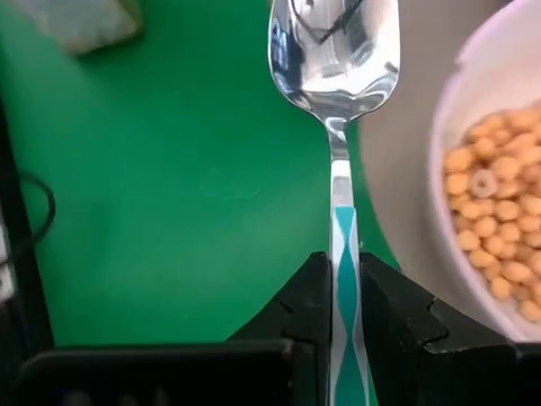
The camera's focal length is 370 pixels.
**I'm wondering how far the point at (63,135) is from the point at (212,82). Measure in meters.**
roughly 0.119 meters

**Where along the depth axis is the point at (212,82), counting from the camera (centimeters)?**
Depth: 27.8 centimeters.

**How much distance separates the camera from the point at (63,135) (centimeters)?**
Roughly 29.2 centimeters from the viewpoint.

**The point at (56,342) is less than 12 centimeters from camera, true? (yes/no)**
No.

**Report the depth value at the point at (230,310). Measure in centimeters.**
I'd estimate 23.5 centimeters.

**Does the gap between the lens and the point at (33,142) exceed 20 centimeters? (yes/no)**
Yes.

